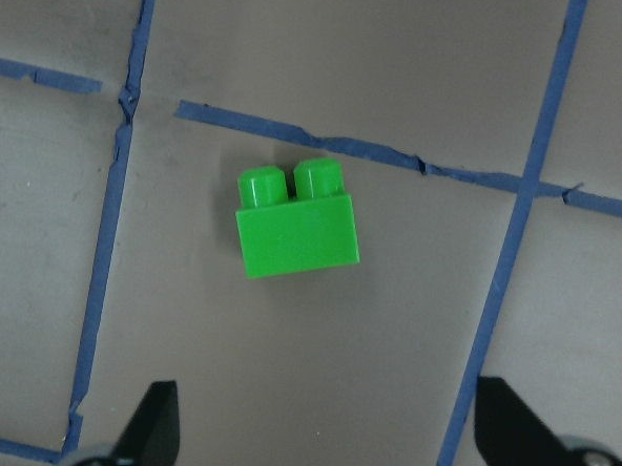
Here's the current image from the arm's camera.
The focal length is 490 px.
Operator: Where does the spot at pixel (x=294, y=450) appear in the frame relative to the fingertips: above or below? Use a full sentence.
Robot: In the frame, the spot at pixel (x=294, y=450) is below the fingertips.
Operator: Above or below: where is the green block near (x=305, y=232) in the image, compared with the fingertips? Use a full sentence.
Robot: In the image, the green block near (x=305, y=232) is above the fingertips.
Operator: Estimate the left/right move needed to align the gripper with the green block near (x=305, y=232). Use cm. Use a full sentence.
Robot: In the left-right direction, the green block near (x=305, y=232) is displaced from the claw by 0.3 centimetres to the left.
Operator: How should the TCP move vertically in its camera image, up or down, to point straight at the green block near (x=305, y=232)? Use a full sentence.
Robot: For pointing at the green block near (x=305, y=232), the required shift in the wrist image is up.
